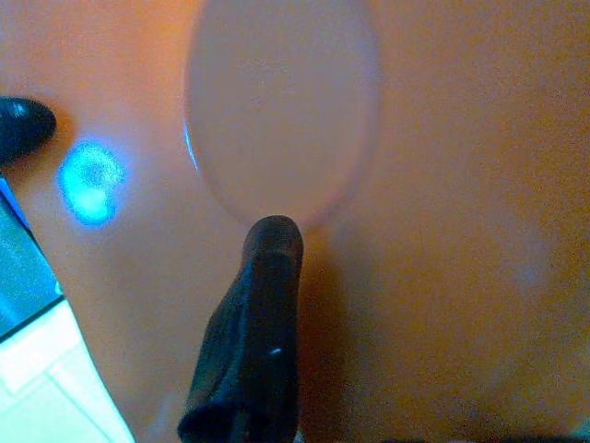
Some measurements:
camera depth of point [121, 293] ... 0.15 m
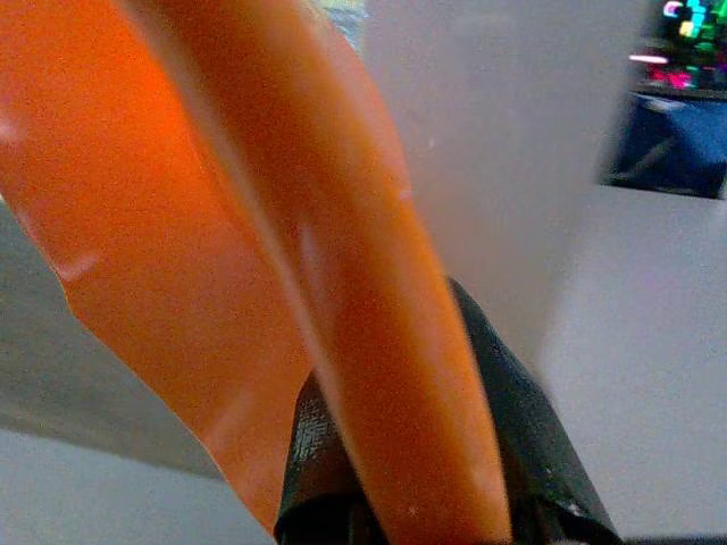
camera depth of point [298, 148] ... 0.07 m
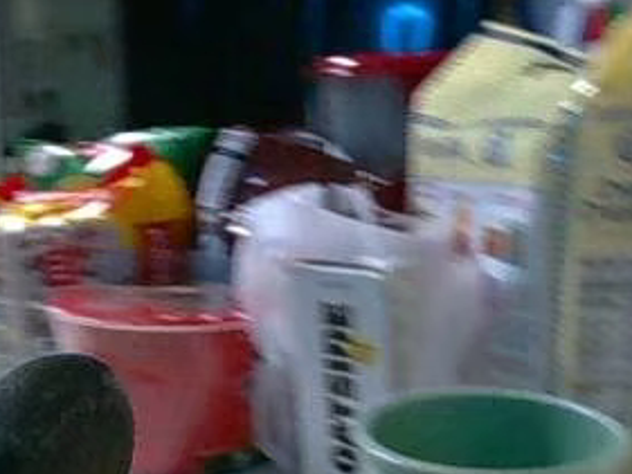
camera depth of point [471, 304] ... 0.41 m
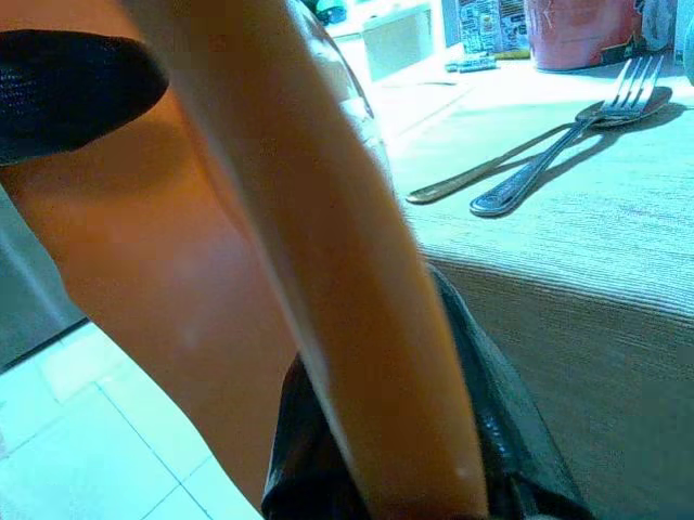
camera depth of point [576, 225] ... 0.19 m
